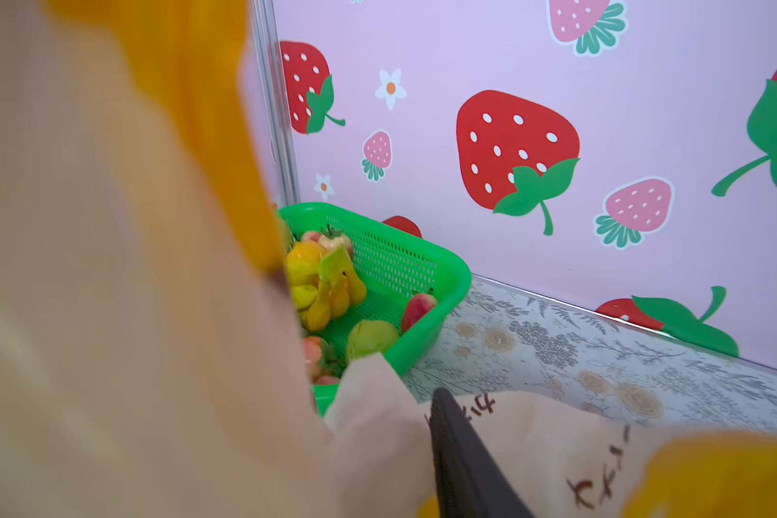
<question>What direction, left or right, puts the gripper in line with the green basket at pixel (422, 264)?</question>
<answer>Right</answer>
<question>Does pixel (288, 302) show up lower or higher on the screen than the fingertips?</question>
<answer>Higher</answer>
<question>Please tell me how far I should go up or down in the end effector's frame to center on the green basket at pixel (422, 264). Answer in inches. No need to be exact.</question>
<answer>Down: 6 inches</answer>
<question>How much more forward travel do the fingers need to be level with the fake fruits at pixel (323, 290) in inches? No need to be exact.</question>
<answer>Roughly 10 inches</answer>
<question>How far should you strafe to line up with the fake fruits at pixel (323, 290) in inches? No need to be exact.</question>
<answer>Left: 2 inches</answer>
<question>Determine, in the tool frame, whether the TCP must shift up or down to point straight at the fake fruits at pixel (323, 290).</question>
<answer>Down</answer>
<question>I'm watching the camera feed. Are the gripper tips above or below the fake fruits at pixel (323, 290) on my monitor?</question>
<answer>Below</answer>
